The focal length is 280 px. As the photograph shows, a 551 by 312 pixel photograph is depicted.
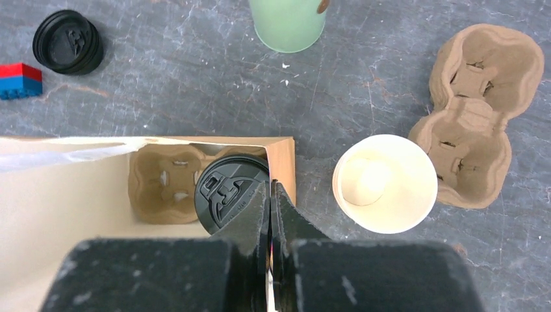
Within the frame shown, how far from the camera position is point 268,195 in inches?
4.85

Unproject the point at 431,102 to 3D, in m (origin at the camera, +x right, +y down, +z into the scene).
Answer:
(0.223, -0.077, 0.394)

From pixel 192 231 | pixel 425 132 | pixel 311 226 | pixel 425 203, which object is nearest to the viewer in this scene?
pixel 311 226

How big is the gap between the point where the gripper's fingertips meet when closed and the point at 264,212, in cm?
4.9

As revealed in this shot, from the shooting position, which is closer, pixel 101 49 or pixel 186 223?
pixel 186 223

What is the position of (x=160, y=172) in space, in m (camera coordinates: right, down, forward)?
(-0.152, 0.021, 0.377)

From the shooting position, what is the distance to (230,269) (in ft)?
0.115

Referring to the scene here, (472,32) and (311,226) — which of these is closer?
(311,226)

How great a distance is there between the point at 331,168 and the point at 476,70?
0.738 ft

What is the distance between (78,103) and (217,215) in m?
0.362

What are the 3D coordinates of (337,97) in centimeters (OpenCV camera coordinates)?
(9.2, -8.6, 40.6)

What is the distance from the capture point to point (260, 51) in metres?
0.419

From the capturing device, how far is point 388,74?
0.403 metres

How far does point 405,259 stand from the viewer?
0.032m

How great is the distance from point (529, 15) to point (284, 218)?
1.695ft

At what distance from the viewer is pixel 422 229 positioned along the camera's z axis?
386 millimetres

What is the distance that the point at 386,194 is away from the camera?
342 mm

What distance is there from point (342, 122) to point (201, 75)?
0.725 feet

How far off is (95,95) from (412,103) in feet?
1.559

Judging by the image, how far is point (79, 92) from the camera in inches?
17.12

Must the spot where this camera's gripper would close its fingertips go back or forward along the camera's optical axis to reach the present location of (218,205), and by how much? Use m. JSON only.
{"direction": "forward", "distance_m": 0.070}

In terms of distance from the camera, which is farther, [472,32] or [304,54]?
[304,54]

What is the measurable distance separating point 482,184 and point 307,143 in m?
0.215

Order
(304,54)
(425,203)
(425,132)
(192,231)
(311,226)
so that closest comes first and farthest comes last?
(311,226)
(425,203)
(425,132)
(192,231)
(304,54)

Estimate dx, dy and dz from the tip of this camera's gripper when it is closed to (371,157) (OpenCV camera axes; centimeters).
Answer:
(12.2, -1.6, 19.6)

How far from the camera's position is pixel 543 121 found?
0.384 meters

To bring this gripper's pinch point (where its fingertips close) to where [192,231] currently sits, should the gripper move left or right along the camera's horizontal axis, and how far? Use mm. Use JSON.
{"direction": "left", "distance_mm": 104}
